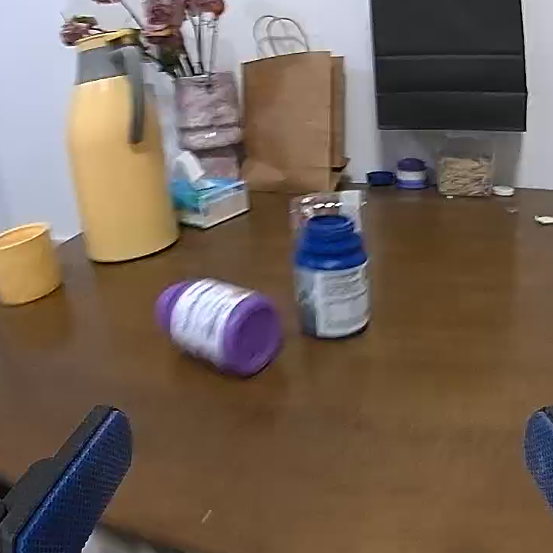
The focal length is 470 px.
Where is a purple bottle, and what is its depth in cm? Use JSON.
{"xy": [219, 326], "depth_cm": 33.1}
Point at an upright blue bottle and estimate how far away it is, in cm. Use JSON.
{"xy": [333, 278], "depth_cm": 37.3}
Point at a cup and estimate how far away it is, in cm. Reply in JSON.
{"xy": [23, 261], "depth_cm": 47.7}
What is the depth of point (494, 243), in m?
0.58
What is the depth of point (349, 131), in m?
0.88
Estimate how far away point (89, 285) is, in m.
0.53
